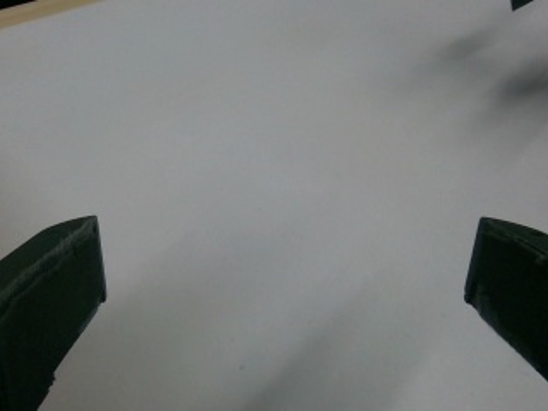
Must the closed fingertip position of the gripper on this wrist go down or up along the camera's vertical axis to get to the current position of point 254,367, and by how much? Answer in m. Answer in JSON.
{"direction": "down", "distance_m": 0.065}

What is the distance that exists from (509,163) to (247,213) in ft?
0.623

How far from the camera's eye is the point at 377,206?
234mm

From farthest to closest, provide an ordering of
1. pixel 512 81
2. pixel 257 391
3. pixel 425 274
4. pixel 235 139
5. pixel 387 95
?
pixel 512 81
pixel 387 95
pixel 235 139
pixel 425 274
pixel 257 391

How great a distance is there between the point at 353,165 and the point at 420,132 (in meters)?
0.068

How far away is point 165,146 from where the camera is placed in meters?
0.253

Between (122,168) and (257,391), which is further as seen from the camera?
(122,168)

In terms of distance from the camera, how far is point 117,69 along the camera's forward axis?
1.009 ft

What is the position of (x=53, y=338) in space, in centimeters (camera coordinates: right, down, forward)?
(-4.0, 2.4, 6.5)

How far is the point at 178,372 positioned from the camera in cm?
16.1

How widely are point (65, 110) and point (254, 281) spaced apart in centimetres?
19.8

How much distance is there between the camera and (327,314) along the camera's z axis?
0.185 m

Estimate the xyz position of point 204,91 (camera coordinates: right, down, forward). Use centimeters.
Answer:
(-5.6, -9.2, 29.6)

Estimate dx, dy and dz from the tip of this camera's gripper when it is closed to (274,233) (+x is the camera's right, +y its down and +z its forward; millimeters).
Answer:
(-3, 9, 100)

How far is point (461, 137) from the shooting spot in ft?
0.931

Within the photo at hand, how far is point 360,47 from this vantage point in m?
0.362

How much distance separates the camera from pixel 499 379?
0.172m

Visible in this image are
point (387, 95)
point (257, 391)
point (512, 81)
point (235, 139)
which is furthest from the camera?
point (512, 81)

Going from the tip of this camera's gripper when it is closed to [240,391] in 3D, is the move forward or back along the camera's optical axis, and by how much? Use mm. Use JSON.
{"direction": "forward", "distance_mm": 45}

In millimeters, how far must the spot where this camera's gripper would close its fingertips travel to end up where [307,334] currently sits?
84

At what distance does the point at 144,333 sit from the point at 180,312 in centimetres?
1.9

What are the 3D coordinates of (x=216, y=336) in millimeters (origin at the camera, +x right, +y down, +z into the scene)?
(-27, 61, 173)

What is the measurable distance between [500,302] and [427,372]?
10.8 cm

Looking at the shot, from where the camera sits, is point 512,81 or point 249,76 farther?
point 512,81

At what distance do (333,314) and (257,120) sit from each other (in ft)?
0.509

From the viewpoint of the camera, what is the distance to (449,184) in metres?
0.251

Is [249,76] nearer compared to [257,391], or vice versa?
[257,391]
